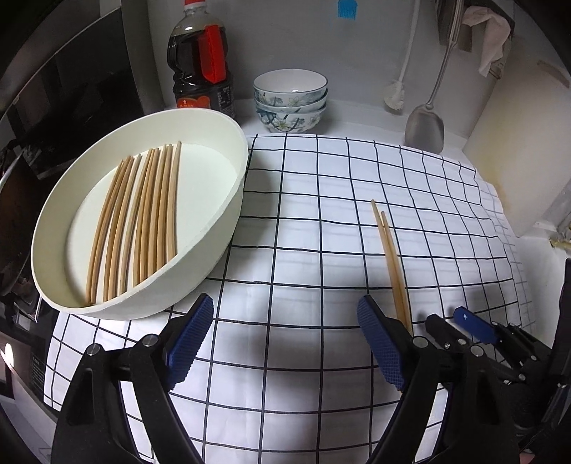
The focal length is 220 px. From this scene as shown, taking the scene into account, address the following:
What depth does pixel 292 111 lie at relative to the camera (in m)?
0.282

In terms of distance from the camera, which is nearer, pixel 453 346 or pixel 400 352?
pixel 400 352

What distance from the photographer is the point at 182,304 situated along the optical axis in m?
0.187

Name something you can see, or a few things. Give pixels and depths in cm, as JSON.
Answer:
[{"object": "dark sauce bottle", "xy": [200, 71], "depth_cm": 24.4}, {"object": "white oval tray", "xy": [228, 214], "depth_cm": 16.3}, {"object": "metal spatula", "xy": [427, 121], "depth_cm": 29.6}, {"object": "white brush", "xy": [396, 96], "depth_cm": 32.7}]

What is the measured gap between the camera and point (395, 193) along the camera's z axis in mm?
283

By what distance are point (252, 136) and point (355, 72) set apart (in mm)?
242

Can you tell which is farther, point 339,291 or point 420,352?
point 339,291

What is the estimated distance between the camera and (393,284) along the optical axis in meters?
0.207

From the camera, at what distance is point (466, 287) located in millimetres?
206

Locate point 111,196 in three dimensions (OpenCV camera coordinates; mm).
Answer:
(-240, -57, 227)

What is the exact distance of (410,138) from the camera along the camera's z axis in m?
0.325

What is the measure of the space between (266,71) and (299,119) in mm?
147

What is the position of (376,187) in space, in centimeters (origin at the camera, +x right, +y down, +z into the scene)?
(12.9, -7.3, 28.6)

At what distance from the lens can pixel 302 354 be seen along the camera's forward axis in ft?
0.557

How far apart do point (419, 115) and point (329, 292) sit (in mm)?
354

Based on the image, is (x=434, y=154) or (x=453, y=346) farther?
(x=434, y=154)

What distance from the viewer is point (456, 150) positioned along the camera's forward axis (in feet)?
1.332

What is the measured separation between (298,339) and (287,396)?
5.3cm
